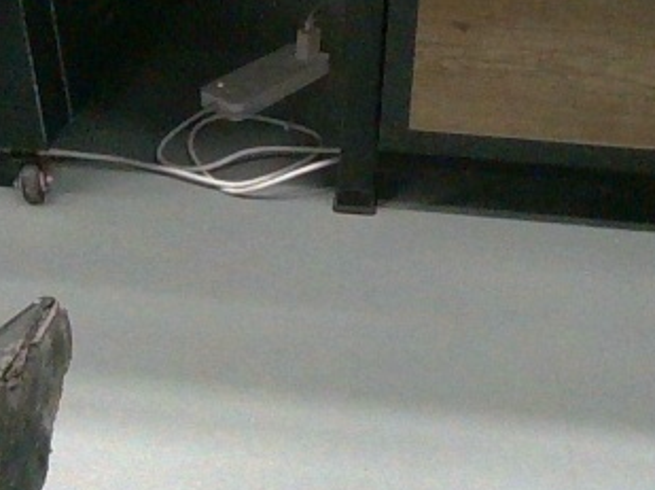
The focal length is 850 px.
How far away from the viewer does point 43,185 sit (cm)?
103 cm

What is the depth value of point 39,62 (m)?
0.99 m

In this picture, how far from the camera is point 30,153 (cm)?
106 cm

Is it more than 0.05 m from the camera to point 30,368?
Yes

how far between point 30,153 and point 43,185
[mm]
55 mm

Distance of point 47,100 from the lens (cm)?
103 cm

